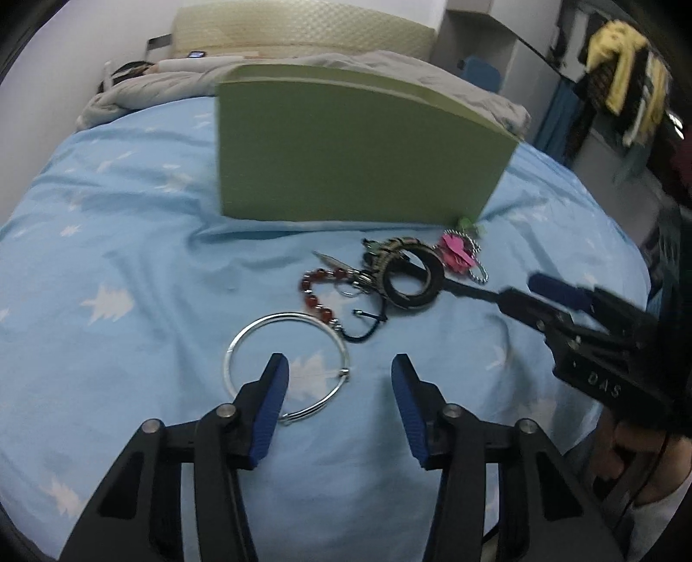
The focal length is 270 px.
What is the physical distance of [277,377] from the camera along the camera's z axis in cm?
10.2

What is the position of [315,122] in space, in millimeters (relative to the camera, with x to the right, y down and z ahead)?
(-16, -104, 142)

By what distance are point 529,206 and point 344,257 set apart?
34.9cm

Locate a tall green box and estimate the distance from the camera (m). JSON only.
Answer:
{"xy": [346, 147], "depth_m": 0.160}

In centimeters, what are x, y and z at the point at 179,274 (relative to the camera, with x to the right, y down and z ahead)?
(-10.3, -1.0, 14.9)

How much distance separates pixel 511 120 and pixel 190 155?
1094 millimetres

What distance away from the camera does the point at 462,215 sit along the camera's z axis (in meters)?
0.234

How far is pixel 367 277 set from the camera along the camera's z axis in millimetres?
169

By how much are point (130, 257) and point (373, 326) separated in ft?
0.581

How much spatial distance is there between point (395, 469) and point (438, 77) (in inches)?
51.36

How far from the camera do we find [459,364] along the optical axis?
0.143 metres

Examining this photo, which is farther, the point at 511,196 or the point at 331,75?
the point at 511,196

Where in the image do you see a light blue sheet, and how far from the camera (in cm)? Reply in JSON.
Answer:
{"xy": [130, 260], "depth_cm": 14.8}

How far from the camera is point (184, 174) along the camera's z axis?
0.228m

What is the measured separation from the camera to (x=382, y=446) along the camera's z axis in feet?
0.362

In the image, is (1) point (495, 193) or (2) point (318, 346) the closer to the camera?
(2) point (318, 346)

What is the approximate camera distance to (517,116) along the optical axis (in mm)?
734

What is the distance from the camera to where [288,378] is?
0.385 feet

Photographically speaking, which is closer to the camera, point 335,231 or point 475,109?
point 335,231

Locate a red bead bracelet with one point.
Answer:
(313, 300)

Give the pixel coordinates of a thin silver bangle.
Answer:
(288, 368)
